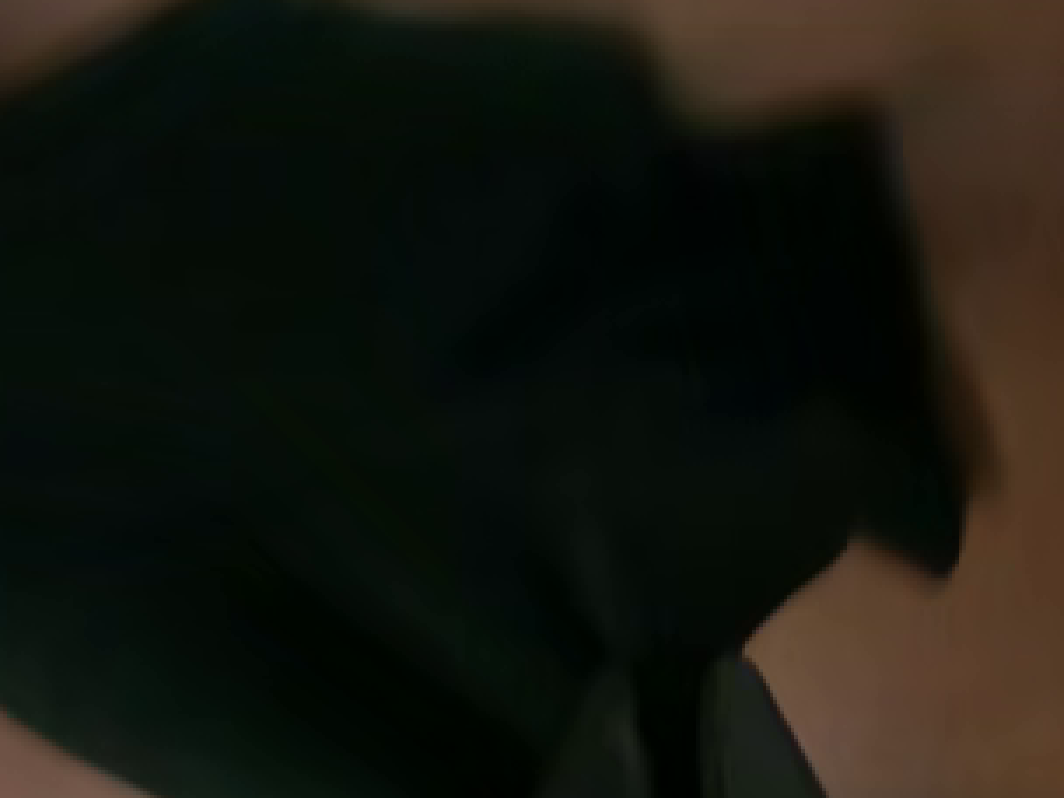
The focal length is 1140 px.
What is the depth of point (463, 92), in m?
0.508
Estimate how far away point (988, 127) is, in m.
0.467
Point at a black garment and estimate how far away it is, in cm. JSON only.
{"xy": [316, 393], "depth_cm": 48.1}
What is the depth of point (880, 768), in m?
0.412
